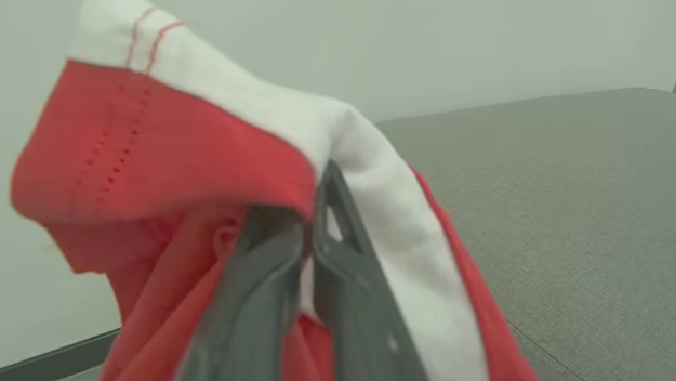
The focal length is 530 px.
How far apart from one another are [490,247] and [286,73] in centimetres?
33.4

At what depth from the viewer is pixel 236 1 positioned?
1.900 ft

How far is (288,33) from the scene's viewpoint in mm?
645

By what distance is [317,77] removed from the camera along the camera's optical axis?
71.2 cm

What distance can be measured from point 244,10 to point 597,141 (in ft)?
1.80

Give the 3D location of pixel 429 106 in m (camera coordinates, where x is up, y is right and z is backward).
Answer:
(0.144, 0.157, -0.901)

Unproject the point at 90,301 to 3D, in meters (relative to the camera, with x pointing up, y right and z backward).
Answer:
(-0.143, -0.318, -0.663)

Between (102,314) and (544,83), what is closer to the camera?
(102,314)

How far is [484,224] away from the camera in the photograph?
0.55 m

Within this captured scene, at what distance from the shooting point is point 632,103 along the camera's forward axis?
3.517 feet

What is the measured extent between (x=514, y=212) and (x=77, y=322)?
550mm

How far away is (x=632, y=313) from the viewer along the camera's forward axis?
0.47m

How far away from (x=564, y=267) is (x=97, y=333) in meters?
0.57

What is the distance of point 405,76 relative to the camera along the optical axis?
0.82 meters

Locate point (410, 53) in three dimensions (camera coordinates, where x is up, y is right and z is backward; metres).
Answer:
(0.211, 0.112, -0.805)

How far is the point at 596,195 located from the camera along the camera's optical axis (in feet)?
2.08

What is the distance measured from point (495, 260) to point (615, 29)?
2.989 feet

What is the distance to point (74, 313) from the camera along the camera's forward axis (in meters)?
0.66

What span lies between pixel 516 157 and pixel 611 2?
2.110ft
